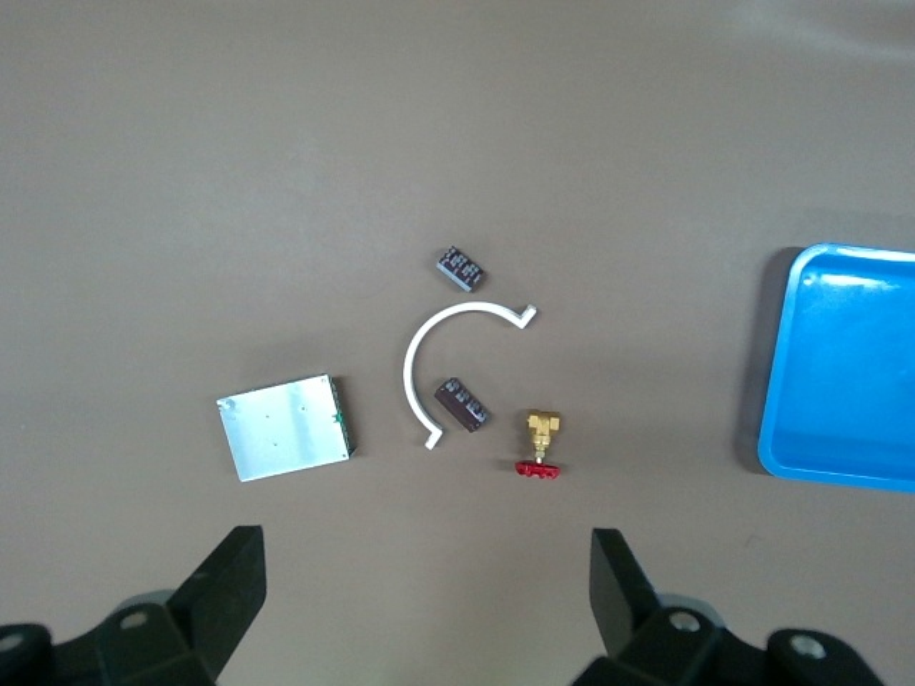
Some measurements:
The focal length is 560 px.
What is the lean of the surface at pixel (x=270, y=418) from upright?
89°

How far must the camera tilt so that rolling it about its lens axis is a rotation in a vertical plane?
84°

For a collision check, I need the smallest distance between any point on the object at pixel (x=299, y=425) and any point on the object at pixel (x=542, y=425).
197 mm

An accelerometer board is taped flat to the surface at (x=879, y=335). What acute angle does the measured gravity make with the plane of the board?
90°

